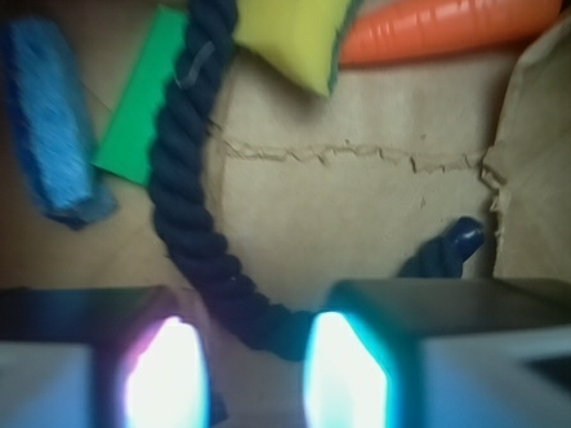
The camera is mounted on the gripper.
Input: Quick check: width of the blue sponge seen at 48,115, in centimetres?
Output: around 2.6 cm
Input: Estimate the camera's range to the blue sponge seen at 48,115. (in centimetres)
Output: around 13.8 cm
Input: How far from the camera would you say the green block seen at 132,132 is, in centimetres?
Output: around 14.7 cm
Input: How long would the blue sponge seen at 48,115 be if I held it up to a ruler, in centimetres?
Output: around 7.7 cm
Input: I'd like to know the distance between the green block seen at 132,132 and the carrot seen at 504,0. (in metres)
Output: around 0.135 m
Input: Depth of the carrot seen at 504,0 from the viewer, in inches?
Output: around 5.4 in
